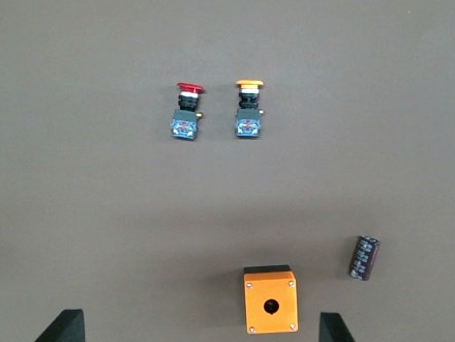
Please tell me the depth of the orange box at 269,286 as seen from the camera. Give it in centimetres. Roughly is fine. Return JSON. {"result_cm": 56}
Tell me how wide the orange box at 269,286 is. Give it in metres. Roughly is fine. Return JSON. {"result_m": 0.07}
